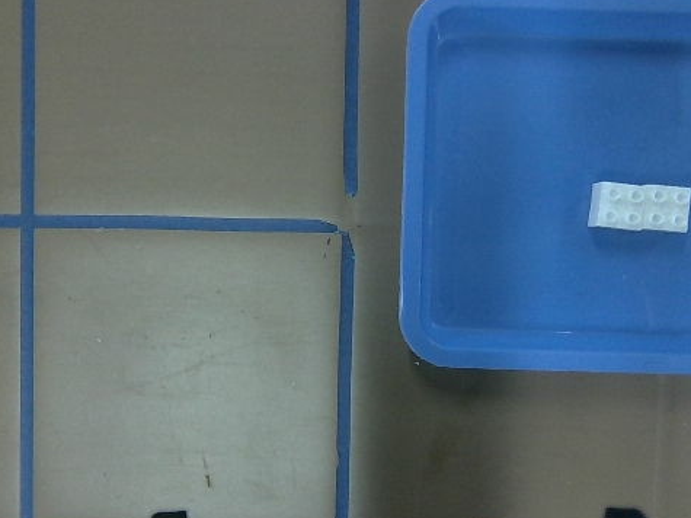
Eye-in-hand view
Let me know the depth of the point at (595, 373). Use a full sentence. The distance from the camera to the point at (595, 373) is 51 centimetres.
Let me know the depth of the point at (357, 448). Use a full sentence. The distance from the camera to the point at (357, 448) is 51 centimetres.
Let me know the depth of the point at (554, 281). Use a full sentence. The distance from the camera to the point at (554, 281) is 51 centimetres.
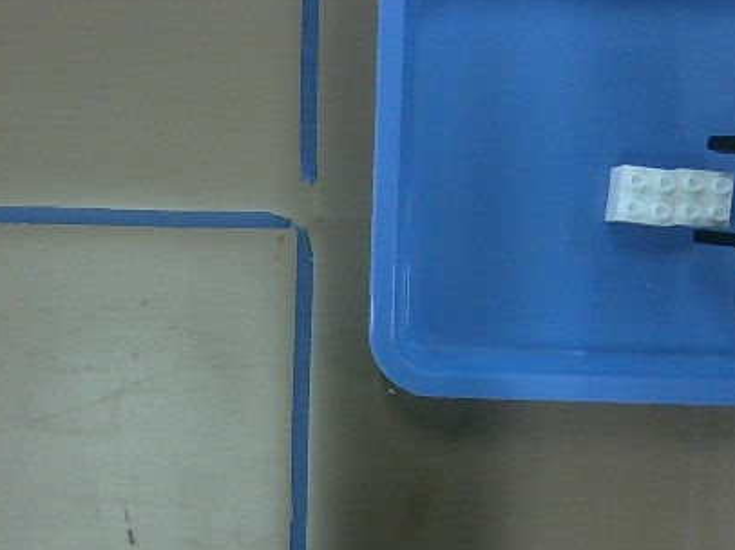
Let me know the depth of the point at (147, 427). Use a full sentence. The distance from the camera to the point at (147, 427) is 50 centimetres.
Let me know the depth of the point at (645, 180). Use a full sentence. The distance from the camera to the point at (645, 180) is 49 centimetres.
Let me know the depth of the point at (216, 398). Use a full sentence. The distance from the camera to the point at (216, 398) is 50 centimetres.
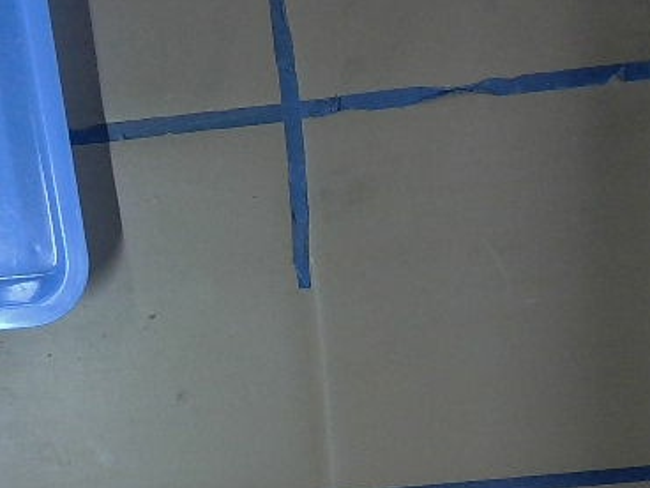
Let me know the depth of the point at (343, 204). Use a full sentence. The distance from the camera to the point at (343, 204) is 48 centimetres.
Let me know the depth of the point at (189, 209). Use a full sentence. The distance from the camera to the point at (189, 209) is 47 centimetres.
Let me know the depth of the point at (504, 441). Use a full sentence. The distance from the camera to the point at (504, 441) is 51 centimetres.
